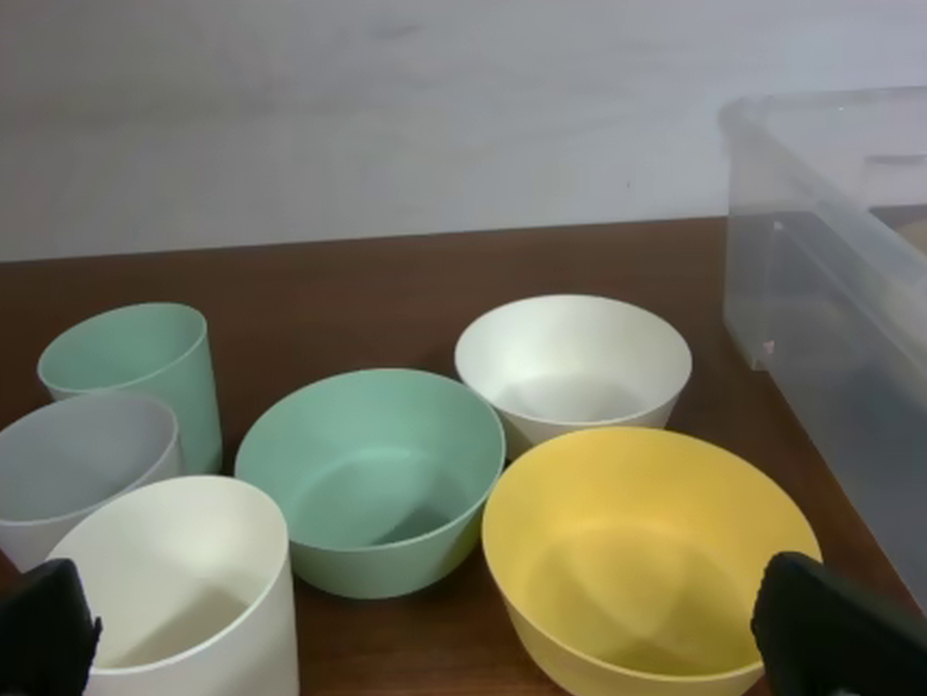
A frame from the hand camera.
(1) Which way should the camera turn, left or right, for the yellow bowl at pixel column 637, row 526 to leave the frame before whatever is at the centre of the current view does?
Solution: Left
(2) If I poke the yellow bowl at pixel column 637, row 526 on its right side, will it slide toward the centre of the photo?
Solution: Yes
